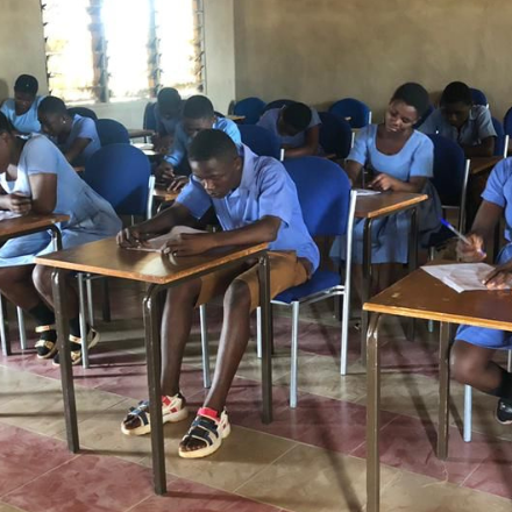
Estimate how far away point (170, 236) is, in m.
2.69
